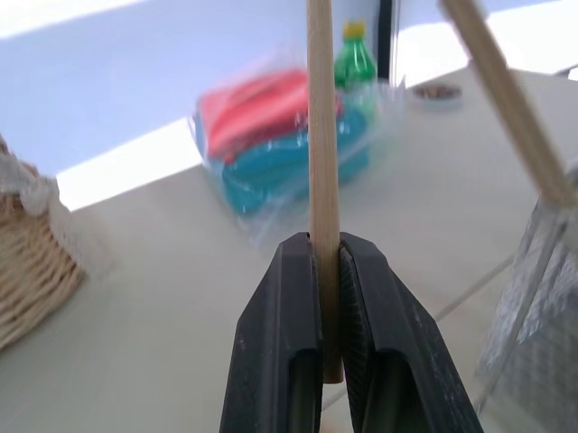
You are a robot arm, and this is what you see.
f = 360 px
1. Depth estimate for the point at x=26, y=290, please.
289 mm.
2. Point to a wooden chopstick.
x=321, y=179
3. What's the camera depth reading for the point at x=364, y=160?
415 mm.
